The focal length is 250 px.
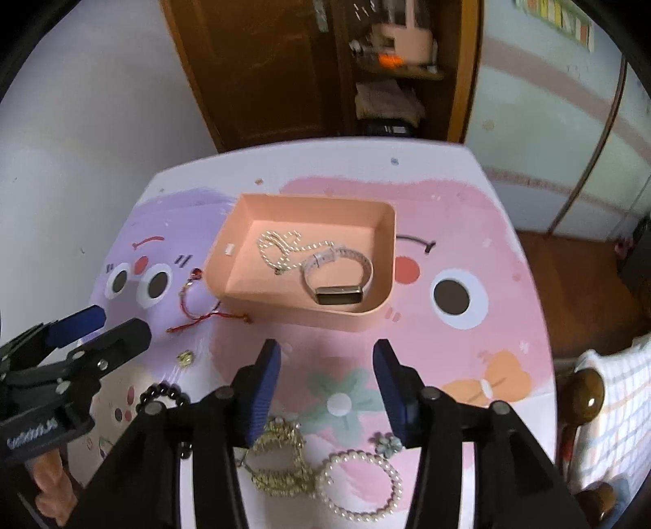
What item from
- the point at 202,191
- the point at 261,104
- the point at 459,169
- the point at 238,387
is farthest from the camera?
the point at 261,104

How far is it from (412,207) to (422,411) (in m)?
0.275

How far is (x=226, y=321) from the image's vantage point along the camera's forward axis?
0.245m

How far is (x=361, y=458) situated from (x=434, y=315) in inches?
5.89

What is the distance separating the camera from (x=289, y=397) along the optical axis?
20.2 cm

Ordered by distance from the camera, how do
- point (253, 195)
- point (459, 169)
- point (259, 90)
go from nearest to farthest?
point (253, 195) → point (459, 169) → point (259, 90)

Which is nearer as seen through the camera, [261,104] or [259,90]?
[259,90]

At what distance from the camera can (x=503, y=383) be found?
0.180 m

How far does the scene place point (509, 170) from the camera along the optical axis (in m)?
0.742

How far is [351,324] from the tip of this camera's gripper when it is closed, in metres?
0.081

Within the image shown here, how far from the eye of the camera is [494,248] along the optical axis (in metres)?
0.255

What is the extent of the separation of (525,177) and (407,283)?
1.024 metres

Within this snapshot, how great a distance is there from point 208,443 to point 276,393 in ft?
0.536

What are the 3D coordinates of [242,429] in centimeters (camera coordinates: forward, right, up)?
(6.4, -2.6, -4.6)

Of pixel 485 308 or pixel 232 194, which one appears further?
pixel 232 194

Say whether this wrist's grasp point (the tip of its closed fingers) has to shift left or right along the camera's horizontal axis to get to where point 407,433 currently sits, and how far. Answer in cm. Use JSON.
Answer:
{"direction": "right", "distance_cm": 2.5}

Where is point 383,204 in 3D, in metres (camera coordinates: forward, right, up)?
(0.244, 0.060, 0.078)

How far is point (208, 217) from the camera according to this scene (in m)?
0.329

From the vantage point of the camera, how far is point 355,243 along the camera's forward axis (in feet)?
0.896

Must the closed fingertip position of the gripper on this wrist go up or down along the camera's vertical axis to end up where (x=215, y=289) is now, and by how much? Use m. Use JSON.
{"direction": "up", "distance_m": 0.027}

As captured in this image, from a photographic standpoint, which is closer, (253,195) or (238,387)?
(238,387)

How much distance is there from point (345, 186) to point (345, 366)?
23.7cm

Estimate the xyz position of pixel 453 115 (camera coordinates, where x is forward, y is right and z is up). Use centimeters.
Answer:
(59.5, 40.8, 52.9)

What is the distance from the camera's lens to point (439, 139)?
2.454ft

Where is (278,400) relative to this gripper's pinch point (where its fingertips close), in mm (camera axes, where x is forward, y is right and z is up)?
(72, -43, -71)

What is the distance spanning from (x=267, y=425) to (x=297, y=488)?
6.4cm

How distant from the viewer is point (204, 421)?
60mm
